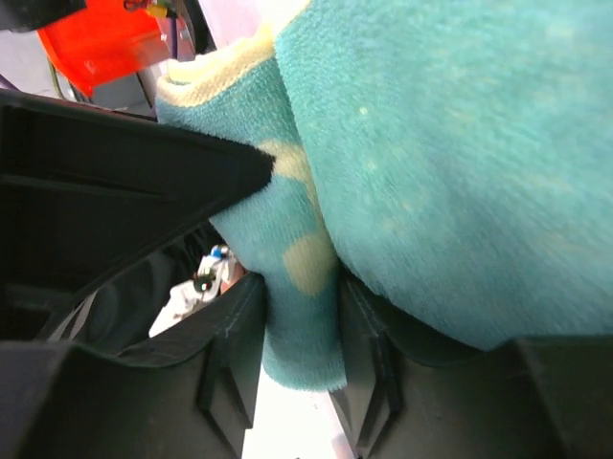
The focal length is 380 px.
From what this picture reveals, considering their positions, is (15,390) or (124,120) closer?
(15,390)

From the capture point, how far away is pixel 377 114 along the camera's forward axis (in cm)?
9.3

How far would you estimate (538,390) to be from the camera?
3.1 cm

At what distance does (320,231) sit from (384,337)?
0.180 feet

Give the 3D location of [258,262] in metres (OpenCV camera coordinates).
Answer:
(-0.017, 0.012, 0.135)

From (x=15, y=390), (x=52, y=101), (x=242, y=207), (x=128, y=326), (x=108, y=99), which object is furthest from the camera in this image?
(x=108, y=99)

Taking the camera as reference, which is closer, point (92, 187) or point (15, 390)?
point (15, 390)

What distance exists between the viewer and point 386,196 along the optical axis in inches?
4.12

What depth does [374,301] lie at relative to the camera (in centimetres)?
10.6

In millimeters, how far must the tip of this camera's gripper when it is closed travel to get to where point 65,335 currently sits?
104

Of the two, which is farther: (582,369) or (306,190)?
(306,190)

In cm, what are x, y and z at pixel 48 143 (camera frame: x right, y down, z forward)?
(-7.8, -2.6, 11.3)

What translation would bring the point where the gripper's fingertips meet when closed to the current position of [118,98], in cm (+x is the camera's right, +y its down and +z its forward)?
(-95.4, -68.9, 177.2)

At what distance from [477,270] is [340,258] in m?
0.053

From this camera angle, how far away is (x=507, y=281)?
83 mm

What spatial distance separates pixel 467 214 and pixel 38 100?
11.6cm

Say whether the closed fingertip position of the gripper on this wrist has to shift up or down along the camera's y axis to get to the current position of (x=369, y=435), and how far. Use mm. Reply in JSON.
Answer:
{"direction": "down", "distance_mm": 32}

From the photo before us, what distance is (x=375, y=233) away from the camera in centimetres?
11.1

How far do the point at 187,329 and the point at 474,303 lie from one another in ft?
0.229

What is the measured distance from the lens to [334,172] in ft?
0.379

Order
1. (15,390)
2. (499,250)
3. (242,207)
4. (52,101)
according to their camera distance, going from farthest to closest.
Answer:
(242,207) → (52,101) → (499,250) → (15,390)

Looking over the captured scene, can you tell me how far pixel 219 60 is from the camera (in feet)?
0.384

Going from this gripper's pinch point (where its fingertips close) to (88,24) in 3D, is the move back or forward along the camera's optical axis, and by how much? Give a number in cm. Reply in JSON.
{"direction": "forward", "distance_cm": 76.1}

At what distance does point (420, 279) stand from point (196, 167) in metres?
0.078

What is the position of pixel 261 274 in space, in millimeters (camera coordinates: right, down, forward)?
(-16, 17, 137)

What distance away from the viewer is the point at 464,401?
0.044m

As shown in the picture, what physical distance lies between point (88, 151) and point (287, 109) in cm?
6.4
